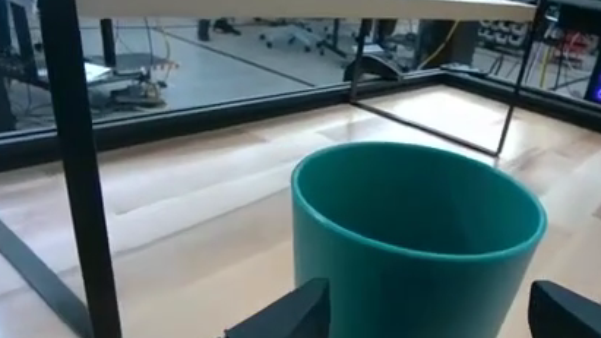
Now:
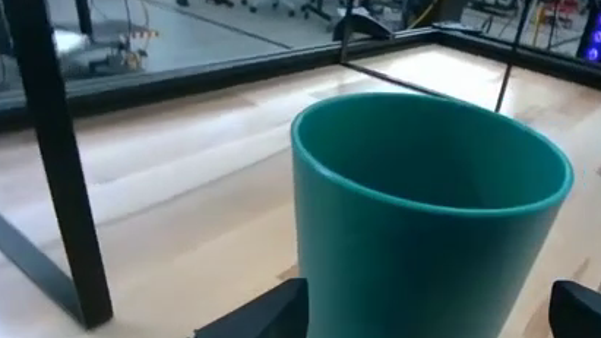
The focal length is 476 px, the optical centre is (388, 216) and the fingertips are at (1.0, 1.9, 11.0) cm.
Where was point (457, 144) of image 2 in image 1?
[443, 191]
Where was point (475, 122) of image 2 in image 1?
[461, 171]
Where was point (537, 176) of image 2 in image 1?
[514, 223]
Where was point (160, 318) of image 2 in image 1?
out of view
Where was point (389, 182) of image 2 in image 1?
[378, 226]
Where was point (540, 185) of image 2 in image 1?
[516, 231]
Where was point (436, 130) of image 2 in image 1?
[424, 178]
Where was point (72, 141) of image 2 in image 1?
[95, 173]
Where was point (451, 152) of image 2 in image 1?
[439, 198]
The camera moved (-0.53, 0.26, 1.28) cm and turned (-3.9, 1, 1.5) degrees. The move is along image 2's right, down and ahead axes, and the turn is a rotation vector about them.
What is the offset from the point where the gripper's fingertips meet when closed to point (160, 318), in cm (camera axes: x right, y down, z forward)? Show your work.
In image 1: out of view, so can't triangulate
Estimated depth ≈ 19.5 cm
Right of the camera ≈ -9.5 cm
Down from the camera ≈ 4.2 cm
From the fingertips = (right, down, depth) − fingertips = (-9.5, 4.2, 19.5) − (1.0, 1.9, 11.0) = (-10.5, 2.3, 8.5) cm
Is that point where the fingertips would close? no
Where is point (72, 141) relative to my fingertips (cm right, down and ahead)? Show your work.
In image 1: (95, 173)
Lens distortion: small
Corrected for the turn = (95, 173) rotated by (3.9, -1, -1.5) degrees = (80, 147)
Shift in x = 80 − 72 = 8 px, too small to triangulate
Estimated depth ≈ 15.1 cm
Right of the camera ≈ -10.2 cm
Down from the camera ≈ -2.4 cm
From the fingertips = (right, down, depth) − fingertips = (-10.2, -2.4, 15.1) − (1.0, 1.9, 11.0) = (-11.2, -4.3, 4.1) cm
Is that point where the fingertips would close? no
